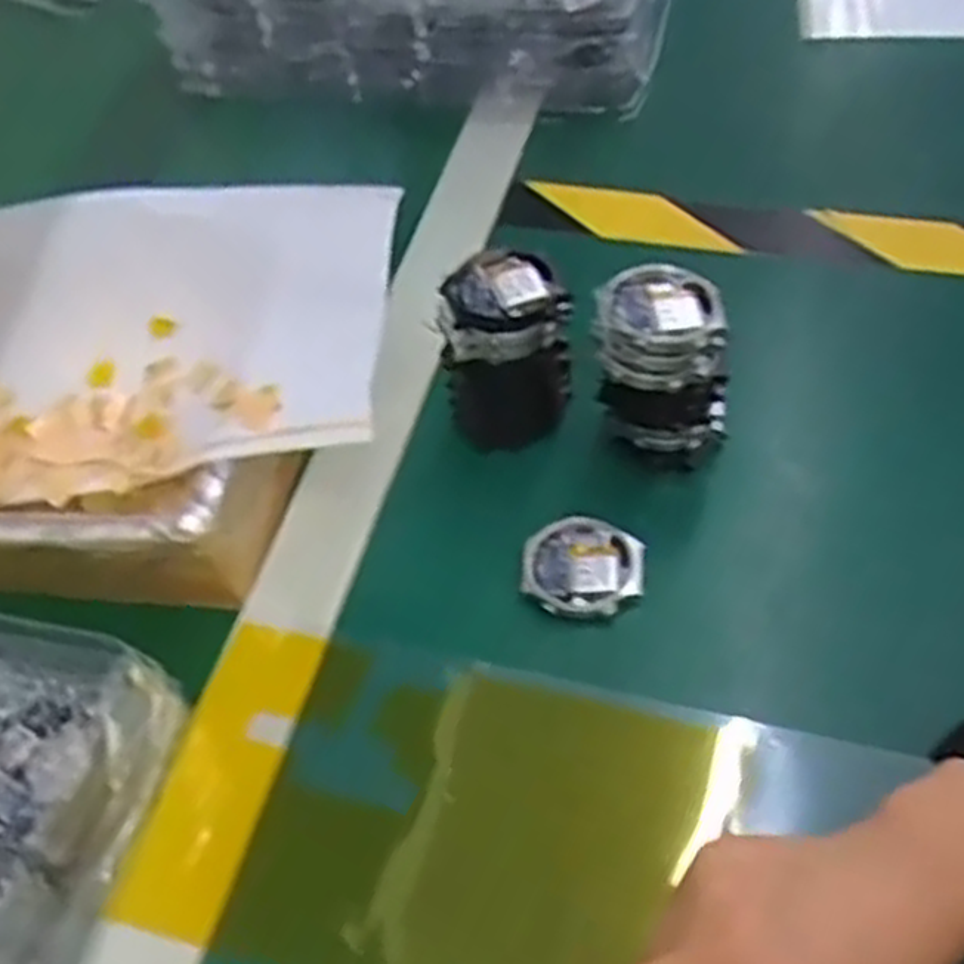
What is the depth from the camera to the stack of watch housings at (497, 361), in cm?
49.9
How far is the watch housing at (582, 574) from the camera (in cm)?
47.0
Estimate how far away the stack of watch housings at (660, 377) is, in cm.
48.5
